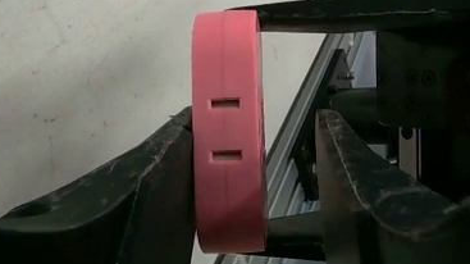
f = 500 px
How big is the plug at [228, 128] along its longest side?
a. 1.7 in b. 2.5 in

b. 2.5 in

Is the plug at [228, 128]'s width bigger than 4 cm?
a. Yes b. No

b. No

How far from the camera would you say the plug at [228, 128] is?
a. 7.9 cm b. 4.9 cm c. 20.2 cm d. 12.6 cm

d. 12.6 cm

